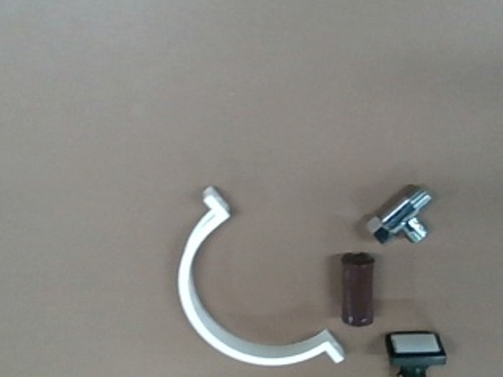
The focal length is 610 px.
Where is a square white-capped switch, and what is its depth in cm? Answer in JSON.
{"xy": [413, 354], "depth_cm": 54.8}
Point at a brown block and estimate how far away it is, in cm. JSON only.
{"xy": [358, 289], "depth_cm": 53.4}
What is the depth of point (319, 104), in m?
0.514
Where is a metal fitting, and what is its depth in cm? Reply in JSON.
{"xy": [404, 215], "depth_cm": 52.0}
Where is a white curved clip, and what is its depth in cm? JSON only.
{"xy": [202, 317], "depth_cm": 55.8}
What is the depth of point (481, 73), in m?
0.502
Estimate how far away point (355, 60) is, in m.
0.502
